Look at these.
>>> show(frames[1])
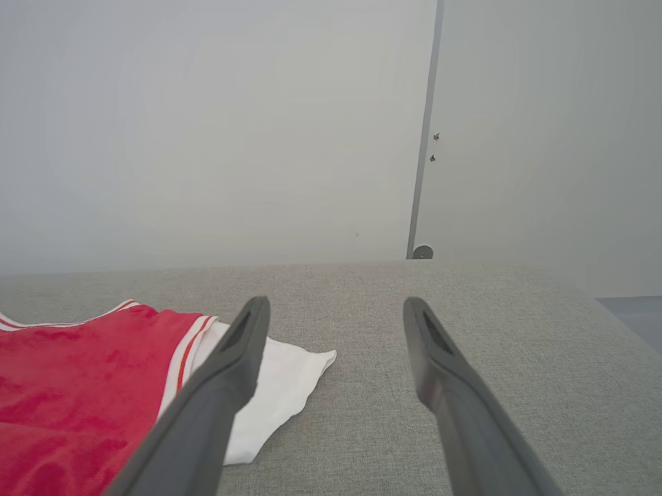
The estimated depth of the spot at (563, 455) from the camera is 22.0 cm.
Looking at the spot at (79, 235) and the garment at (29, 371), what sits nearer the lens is the garment at (29, 371).
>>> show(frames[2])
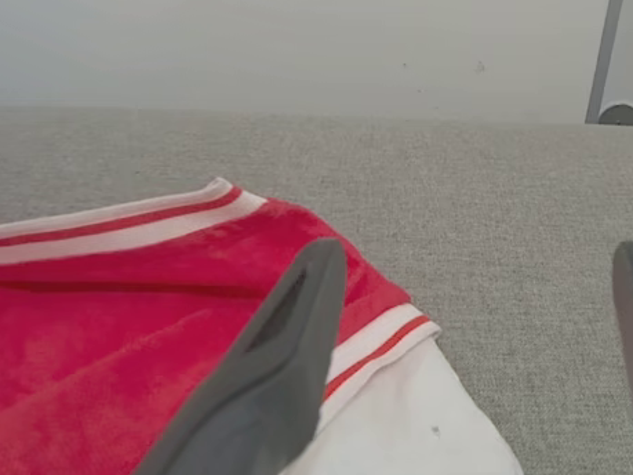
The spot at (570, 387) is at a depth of 21.9 cm.
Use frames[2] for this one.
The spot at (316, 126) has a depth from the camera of 37.1 cm.
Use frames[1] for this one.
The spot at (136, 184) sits 54.9 cm from the camera.
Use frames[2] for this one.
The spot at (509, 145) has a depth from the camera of 35.0 cm.
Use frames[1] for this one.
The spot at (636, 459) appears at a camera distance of 21.9 cm.
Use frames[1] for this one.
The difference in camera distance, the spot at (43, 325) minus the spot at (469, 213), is -36.1 cm.
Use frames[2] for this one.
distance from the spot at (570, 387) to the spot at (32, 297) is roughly 17.4 cm
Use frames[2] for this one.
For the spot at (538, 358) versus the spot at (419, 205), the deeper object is the spot at (419, 205).
